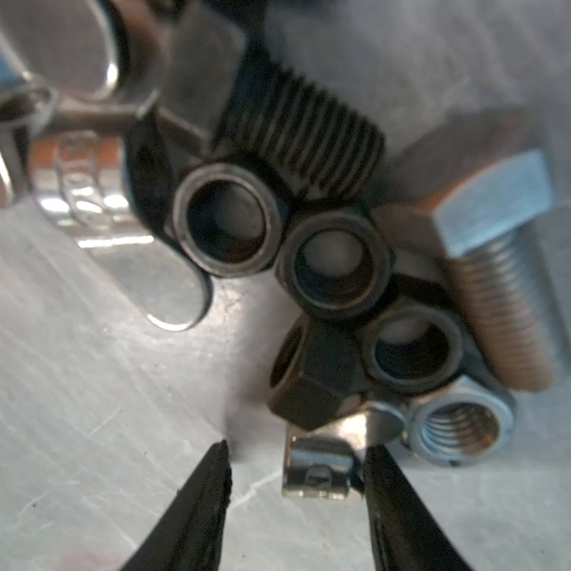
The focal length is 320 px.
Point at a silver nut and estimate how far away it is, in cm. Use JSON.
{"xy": [463, 417], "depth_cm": 7.3}
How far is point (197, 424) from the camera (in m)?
0.098
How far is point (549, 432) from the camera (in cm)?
8.5
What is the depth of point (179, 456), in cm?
10.6
